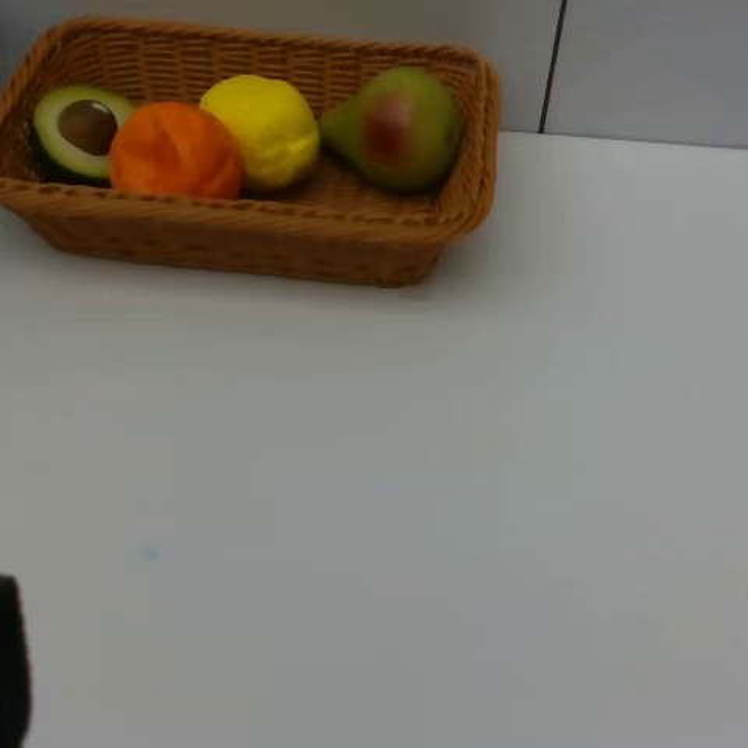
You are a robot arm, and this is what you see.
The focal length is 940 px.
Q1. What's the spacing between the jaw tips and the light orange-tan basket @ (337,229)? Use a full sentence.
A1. The light orange-tan basket @ (337,229) is located 36.8 cm from the end effector's fingertips.

